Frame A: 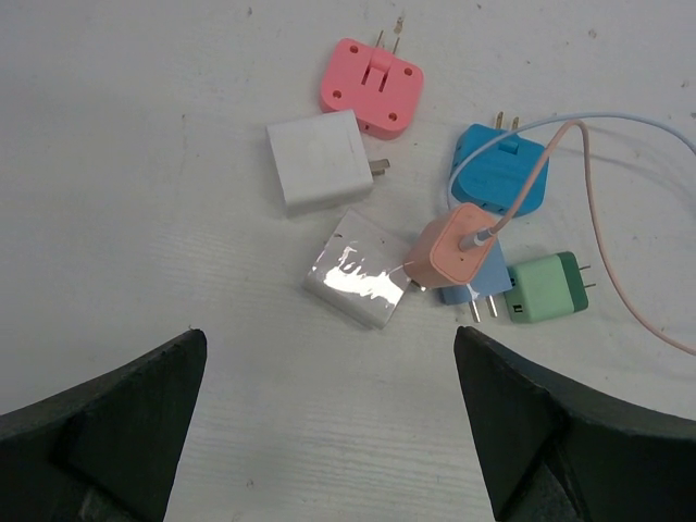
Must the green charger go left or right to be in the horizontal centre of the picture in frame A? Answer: left
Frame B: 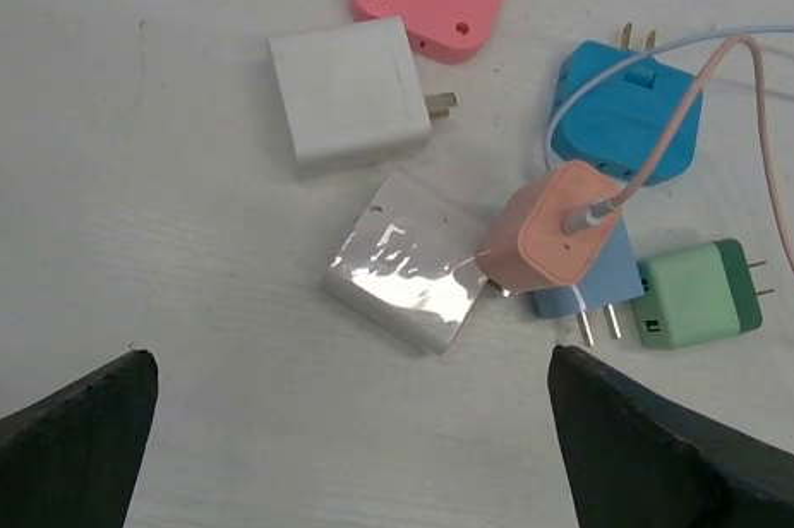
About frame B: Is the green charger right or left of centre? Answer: right
